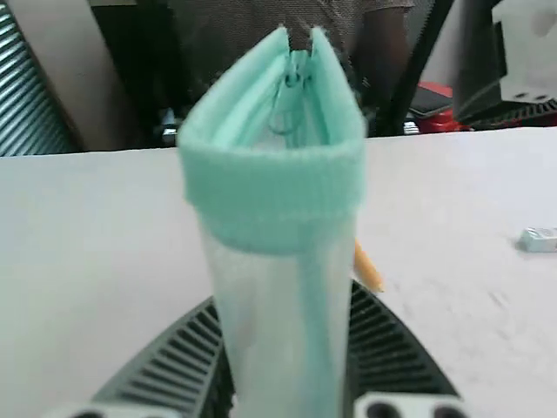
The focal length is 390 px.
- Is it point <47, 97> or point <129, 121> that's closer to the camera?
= point <47, 97>
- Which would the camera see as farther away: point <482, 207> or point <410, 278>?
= point <482, 207>
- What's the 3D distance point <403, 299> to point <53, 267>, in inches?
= 11.6
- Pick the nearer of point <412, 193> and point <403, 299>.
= point <403, 299>
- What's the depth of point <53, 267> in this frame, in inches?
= 13.5
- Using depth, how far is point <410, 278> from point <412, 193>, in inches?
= 4.9
